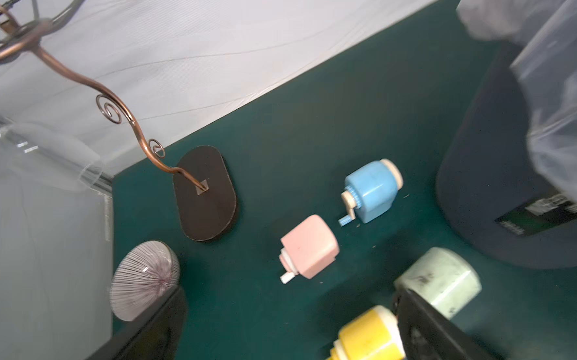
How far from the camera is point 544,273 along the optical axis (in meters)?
0.279

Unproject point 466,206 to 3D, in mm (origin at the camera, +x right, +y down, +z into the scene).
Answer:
(222, 31, 273)

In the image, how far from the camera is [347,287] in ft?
1.073

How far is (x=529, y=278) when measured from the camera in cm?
28.0

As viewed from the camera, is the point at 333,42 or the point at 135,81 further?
the point at 333,42

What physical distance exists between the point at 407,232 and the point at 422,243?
0.024 meters

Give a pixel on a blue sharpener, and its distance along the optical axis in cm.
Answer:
[373, 192], 30.2 cm

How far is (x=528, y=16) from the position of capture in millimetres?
124

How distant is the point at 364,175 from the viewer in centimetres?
30.9

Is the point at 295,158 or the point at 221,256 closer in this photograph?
the point at 221,256

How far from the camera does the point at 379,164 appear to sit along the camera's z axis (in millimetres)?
315

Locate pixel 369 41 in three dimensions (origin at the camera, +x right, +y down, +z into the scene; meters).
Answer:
(0.204, -0.327, 0.547)

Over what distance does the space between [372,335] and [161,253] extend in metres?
0.347

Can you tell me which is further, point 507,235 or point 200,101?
point 200,101

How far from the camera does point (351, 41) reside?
0.554 m

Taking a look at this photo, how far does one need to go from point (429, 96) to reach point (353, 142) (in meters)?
0.177

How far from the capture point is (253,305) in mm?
349

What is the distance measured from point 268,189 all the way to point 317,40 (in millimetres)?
355
